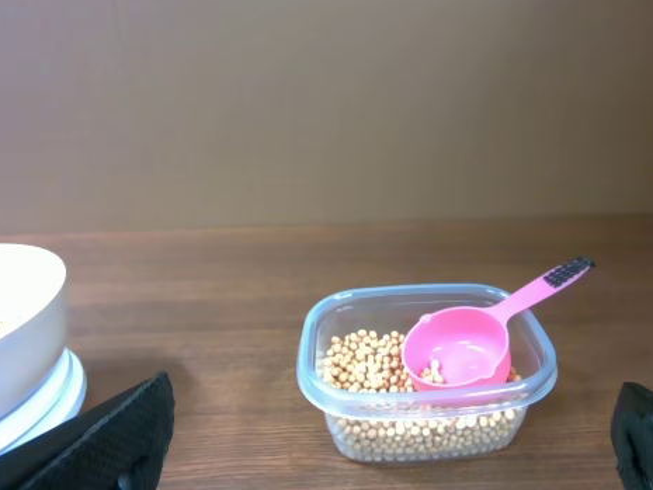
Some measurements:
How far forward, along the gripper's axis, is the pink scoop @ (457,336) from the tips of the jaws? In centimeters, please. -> Still 20.2 centimeters.
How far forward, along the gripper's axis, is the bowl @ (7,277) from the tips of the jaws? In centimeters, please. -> Still 22.0 centimeters.
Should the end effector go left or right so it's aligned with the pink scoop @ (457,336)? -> Easy: right.
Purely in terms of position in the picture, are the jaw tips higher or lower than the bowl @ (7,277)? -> The jaw tips are lower in the picture.
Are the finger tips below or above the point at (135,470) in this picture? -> In the picture, the finger tips are above the point at (135,470).
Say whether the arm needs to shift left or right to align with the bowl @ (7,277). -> Should be left.
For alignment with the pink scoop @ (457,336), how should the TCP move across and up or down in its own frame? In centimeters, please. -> You'd move 4.5 centimeters right and 13.4 centimeters down.
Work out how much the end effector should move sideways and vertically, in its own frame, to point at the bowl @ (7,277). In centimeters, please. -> Shift 29.0 centimeters left and 9.6 centimeters down.
